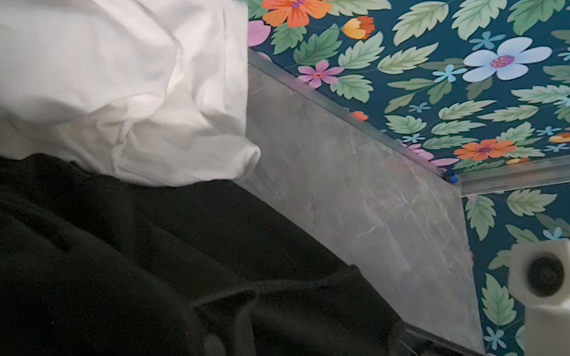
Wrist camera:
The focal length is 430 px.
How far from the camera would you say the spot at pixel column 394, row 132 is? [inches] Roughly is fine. 29 inches
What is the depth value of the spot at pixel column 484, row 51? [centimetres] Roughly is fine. 54 centimetres
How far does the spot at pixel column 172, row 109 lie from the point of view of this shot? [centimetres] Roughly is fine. 30 centimetres
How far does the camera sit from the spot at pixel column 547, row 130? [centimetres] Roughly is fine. 74 centimetres
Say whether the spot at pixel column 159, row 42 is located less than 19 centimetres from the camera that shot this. no
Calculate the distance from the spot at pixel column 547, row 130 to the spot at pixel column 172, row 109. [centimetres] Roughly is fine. 64 centimetres
